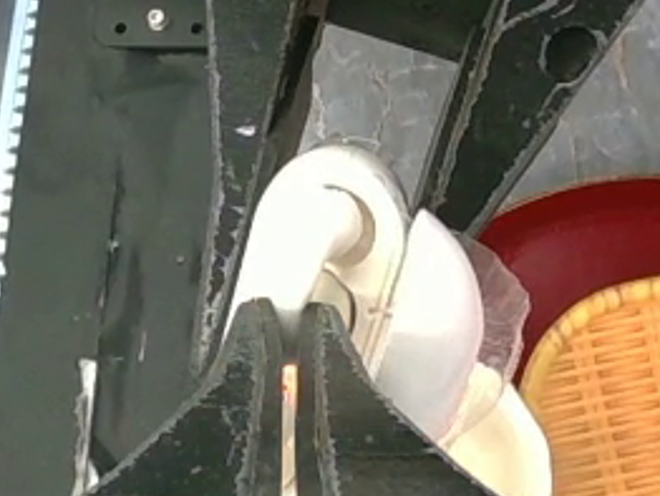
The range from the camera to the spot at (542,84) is 14.5 centimetres.
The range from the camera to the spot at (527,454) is 32.8 centimetres.
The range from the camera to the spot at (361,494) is 8.1 centimetres.
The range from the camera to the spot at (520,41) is 14.2 centimetres.
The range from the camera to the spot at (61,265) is 48.0 centimetres.
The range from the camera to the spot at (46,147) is 49.3 centimetres.
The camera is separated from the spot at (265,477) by 8.7 centimetres.
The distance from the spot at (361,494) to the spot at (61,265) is 42.0 centimetres.
